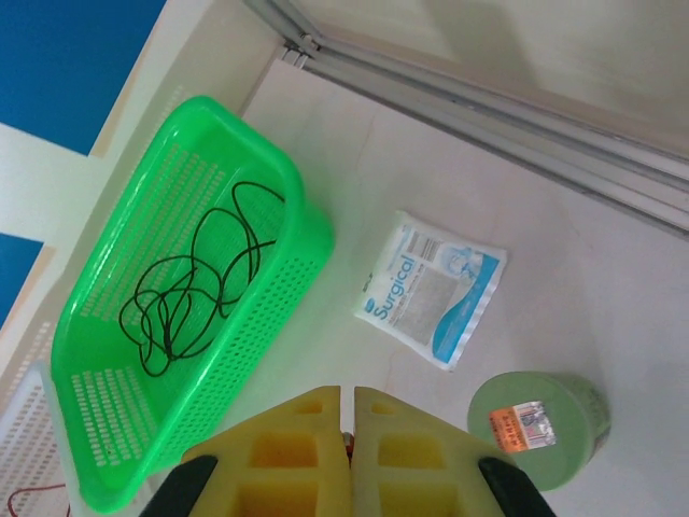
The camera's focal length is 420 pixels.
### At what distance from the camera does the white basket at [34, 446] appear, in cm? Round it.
The depth is 57 cm.

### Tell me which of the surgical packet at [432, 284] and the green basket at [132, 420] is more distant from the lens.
That would be the green basket.

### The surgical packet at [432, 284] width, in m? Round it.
Maybe 0.10 m.

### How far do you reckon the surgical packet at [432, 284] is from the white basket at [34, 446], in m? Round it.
My estimate is 0.59 m.

